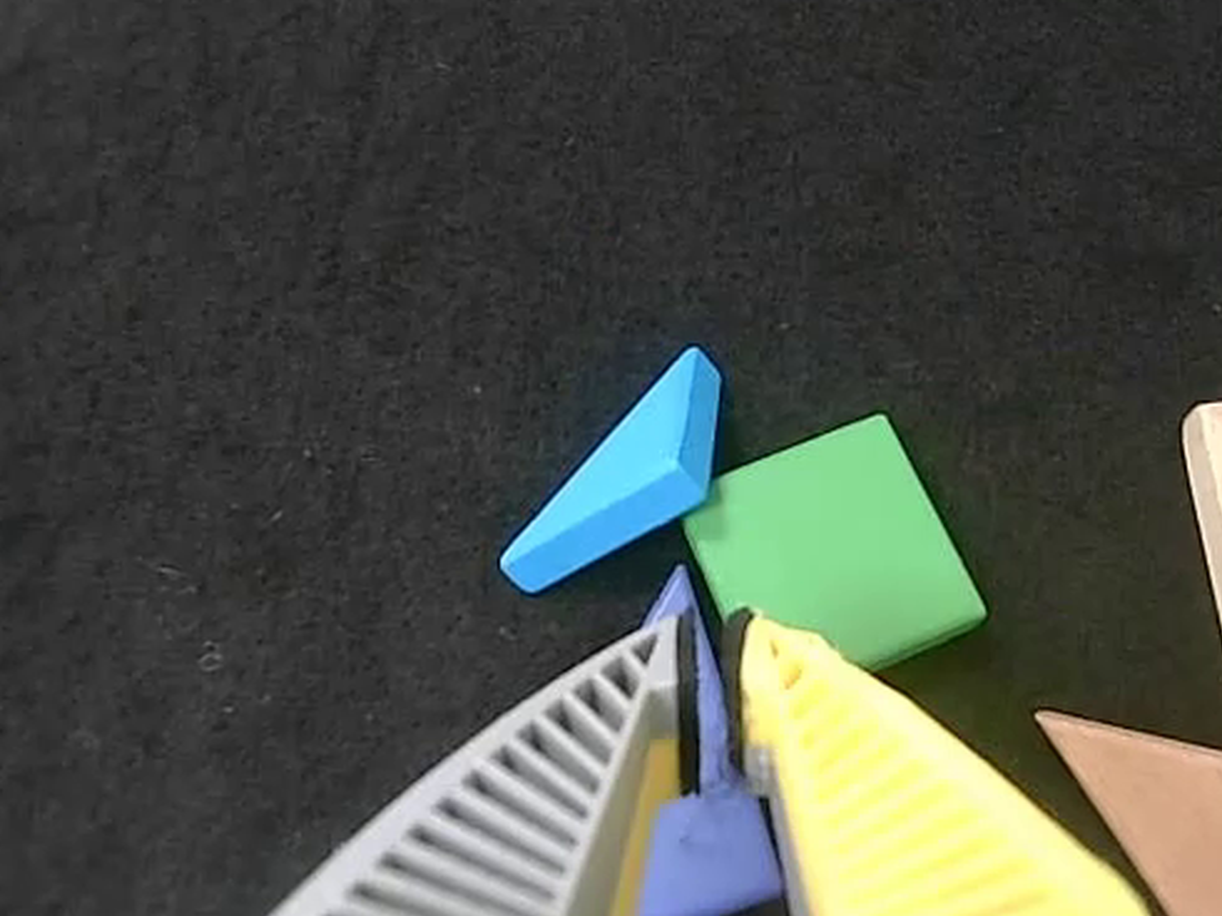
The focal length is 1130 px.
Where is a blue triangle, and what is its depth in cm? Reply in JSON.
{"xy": [648, 474], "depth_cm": 16.2}
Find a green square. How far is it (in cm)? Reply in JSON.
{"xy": [820, 536], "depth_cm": 16.8}
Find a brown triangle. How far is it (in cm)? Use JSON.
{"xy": [1203, 817], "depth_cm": 15.6}
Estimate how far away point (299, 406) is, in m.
0.188
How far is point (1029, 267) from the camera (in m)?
0.198
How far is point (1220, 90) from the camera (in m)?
0.214
